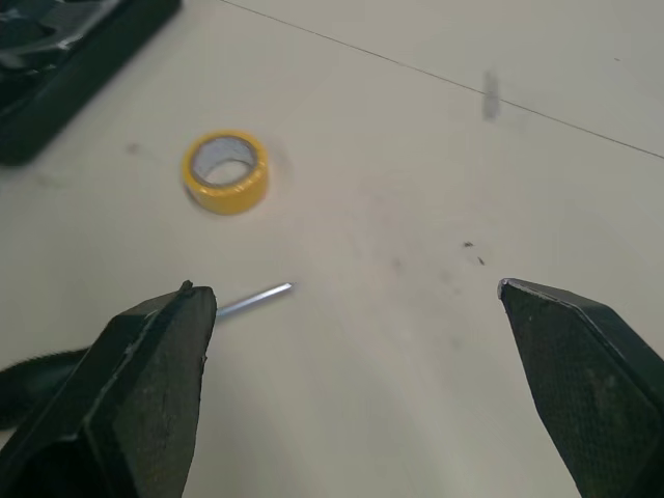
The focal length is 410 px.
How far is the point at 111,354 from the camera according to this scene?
62mm

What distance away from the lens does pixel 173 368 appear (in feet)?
0.236

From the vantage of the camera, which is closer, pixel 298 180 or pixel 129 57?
pixel 298 180

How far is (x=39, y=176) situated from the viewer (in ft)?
0.756

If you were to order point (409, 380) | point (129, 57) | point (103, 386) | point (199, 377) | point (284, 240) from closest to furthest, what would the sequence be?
point (103, 386) → point (199, 377) → point (409, 380) → point (284, 240) → point (129, 57)

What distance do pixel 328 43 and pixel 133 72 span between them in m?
0.132

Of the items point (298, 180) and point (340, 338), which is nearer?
point (340, 338)

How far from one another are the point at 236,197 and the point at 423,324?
0.115 meters

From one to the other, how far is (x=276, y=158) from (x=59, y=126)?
0.133m

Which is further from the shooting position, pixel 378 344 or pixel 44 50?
pixel 44 50

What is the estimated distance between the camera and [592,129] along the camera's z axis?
0.249 m

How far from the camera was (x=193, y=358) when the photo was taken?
83mm

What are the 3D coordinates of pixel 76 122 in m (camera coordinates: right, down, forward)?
(-0.159, -0.079, 0.248)

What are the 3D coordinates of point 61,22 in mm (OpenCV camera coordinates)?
(-175, -147, 258)

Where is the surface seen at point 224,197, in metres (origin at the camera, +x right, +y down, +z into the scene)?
(-0.057, -0.028, 0.213)

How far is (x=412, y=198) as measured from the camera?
22.5 centimetres

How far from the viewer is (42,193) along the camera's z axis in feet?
0.740

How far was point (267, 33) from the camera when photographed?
28.5cm

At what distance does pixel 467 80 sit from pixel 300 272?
0.172 metres

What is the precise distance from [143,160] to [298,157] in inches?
3.52

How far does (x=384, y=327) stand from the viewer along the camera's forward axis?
0.192 metres

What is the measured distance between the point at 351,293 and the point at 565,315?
132 millimetres

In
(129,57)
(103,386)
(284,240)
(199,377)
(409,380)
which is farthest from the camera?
(129,57)
